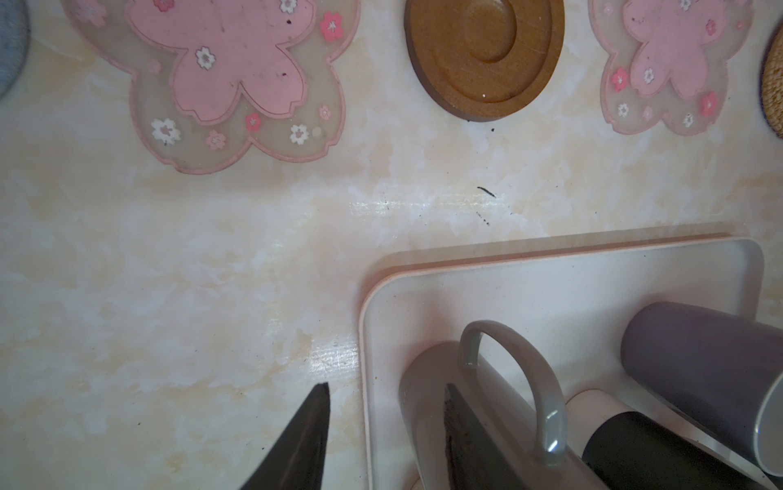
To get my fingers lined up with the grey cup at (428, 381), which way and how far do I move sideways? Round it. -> Around 3 centimetres to the right.
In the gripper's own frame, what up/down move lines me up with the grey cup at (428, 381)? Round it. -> Go 8 centimetres down.
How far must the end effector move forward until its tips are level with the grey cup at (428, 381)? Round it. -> 6 centimetres more.
